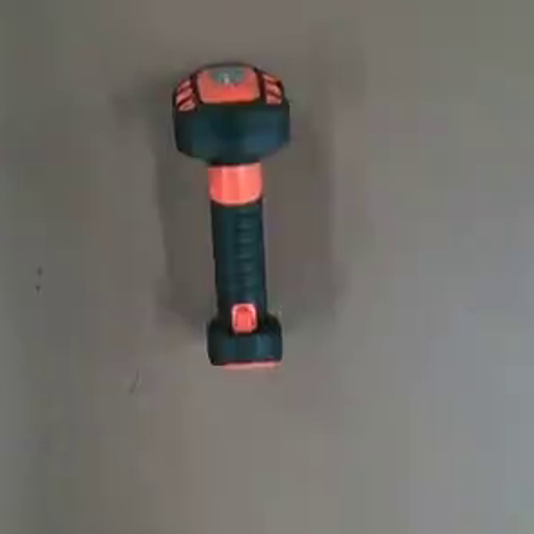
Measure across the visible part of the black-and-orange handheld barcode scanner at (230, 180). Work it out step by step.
Physical span ~ 19.0 cm
Edges: (230, 64), (230, 366)
Apparent span = 366 - 64 = 302 px
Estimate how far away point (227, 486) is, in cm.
50.9
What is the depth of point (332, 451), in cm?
50.3
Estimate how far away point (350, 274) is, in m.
0.485
